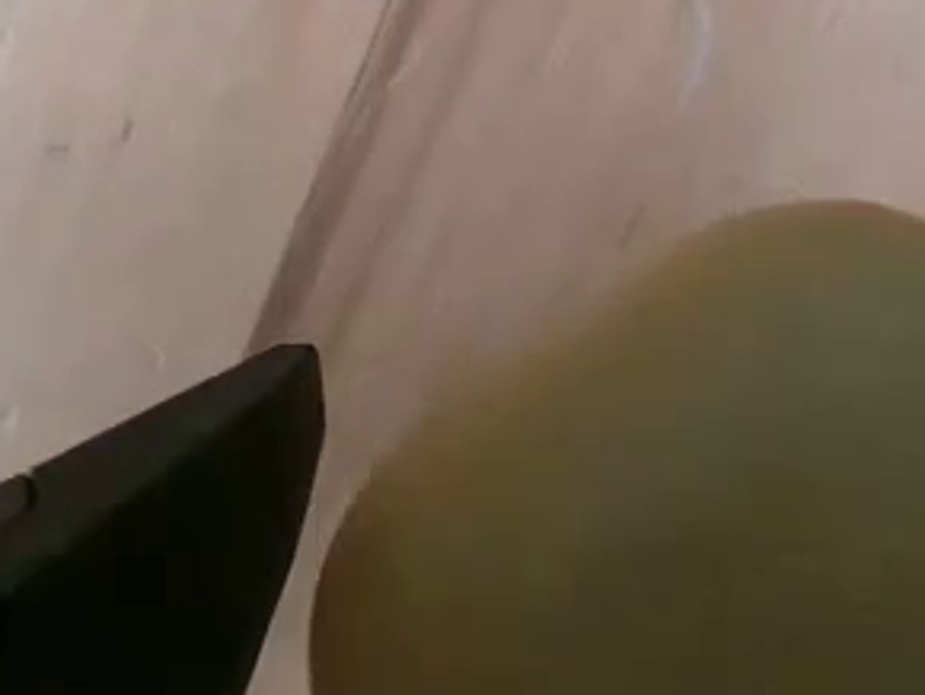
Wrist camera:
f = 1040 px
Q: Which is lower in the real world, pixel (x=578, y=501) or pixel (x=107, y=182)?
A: pixel (x=107, y=182)
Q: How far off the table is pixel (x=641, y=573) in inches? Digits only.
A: 1.5
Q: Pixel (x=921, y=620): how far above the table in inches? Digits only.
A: 1.5
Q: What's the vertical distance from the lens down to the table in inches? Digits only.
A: 4.7
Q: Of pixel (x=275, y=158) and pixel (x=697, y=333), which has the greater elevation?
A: pixel (x=697, y=333)
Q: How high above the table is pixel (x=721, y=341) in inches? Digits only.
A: 1.4
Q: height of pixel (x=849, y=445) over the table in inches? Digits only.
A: 1.5
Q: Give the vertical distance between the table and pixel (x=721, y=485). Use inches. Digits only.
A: 1.5
